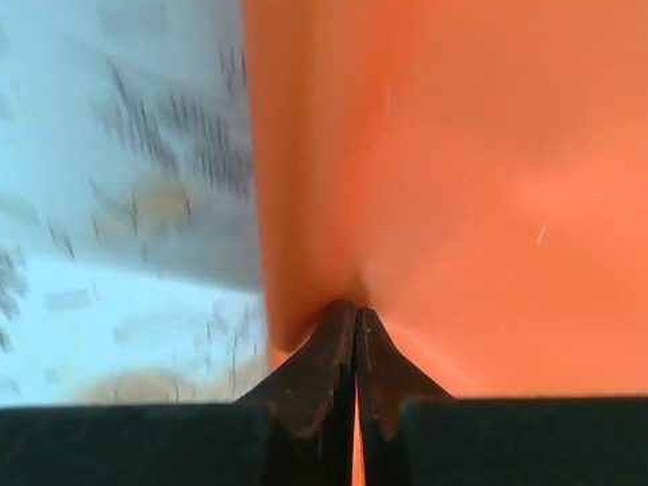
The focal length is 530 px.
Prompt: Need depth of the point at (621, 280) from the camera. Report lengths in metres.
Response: roughly 0.165 m

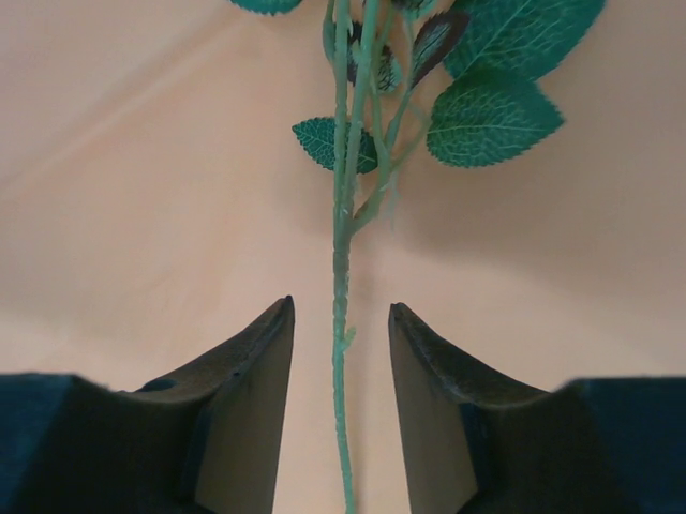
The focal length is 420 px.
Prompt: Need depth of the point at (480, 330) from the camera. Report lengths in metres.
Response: roughly 0.176 m

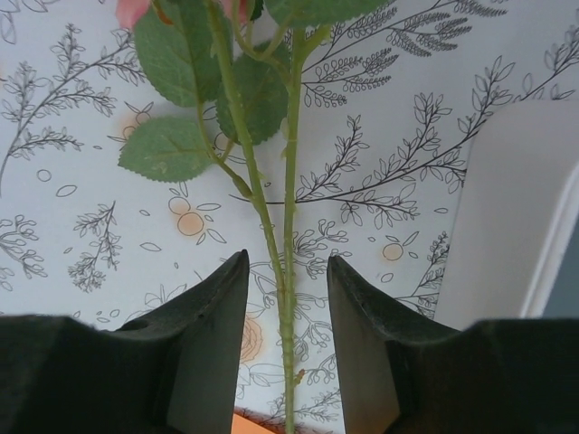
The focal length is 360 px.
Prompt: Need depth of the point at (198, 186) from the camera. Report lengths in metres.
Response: roughly 0.157 m

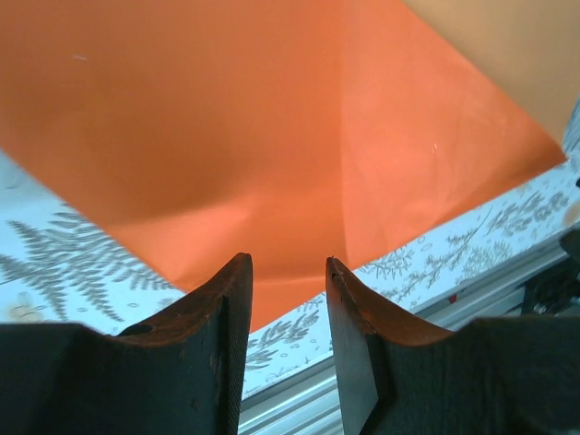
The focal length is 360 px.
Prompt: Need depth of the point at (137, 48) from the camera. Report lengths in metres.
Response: roughly 0.157 m

